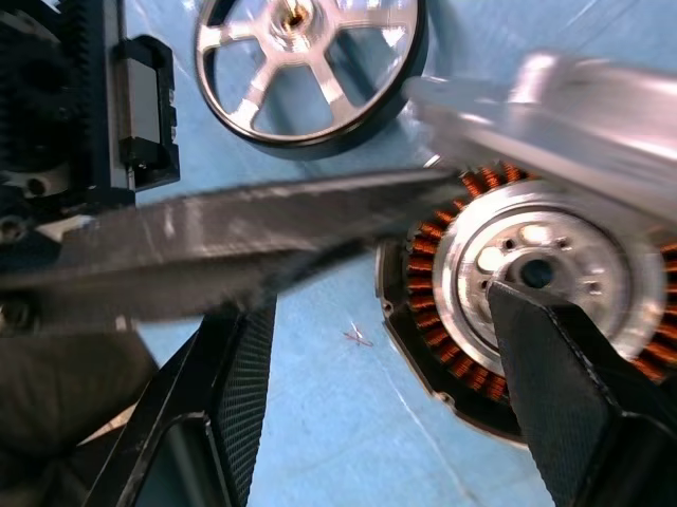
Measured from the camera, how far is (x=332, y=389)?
19.3cm

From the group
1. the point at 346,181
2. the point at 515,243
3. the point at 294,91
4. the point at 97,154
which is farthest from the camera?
the point at 294,91

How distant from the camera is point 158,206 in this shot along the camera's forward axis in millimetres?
66

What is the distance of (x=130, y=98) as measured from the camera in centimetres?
9.5

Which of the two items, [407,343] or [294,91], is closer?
[407,343]

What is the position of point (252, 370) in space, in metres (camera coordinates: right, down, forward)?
(-0.015, 0.021, 0.076)

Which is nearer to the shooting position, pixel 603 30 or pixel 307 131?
pixel 603 30

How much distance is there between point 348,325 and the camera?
0.185 m

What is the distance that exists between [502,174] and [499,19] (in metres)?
0.060

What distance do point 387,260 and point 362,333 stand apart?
0.053 meters

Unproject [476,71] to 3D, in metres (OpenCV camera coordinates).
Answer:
(0.051, -0.067, 0.149)

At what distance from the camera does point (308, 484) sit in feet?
0.681

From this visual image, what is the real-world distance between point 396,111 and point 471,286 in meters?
0.066

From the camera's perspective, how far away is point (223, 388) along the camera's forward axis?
63 mm

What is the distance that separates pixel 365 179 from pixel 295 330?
0.477 feet

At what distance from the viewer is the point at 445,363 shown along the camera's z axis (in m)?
0.139

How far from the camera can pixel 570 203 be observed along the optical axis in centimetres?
12.1

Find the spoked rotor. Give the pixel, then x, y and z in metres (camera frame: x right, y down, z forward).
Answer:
(308, 63), at (-0.010, -0.071, 0.153)
